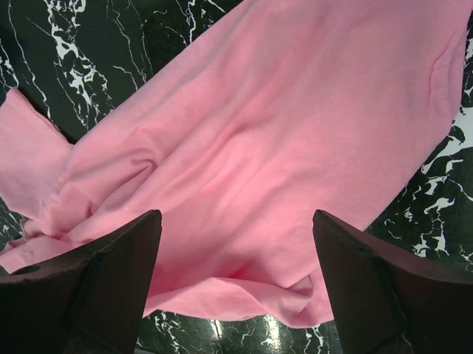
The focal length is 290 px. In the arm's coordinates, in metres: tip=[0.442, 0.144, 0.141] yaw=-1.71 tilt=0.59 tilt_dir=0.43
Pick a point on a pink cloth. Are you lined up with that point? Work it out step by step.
Pink cloth: pixel (304, 106)
Going straight down, the gripper lands at: (284, 152)
Gap right in the image ≈ 0.015 m
Gap up in the image ≈ 0.042 m
Image right, in the arm's axes = (cos(yaw), sin(yaw)) = (cos(-1.71), sin(-1.71)) = (-0.139, -0.990)
Image up, in the arm's axes = (-sin(yaw), cos(yaw)) = (0.990, -0.139)
Move = gap right × image right + gap up × image up = 0.015 × (-0.139, -0.990) + 0.042 × (0.990, -0.139) = (0.039, -0.021) m
Goal = tip + move = (0.442, 0.144) + (0.039, -0.021) = (0.481, 0.123) m
Distance to move = √(0.039² + (-0.021)²) = 0.044 m
Lined up (within 0.02 m)? 0.044 ≥ 0.02, so no
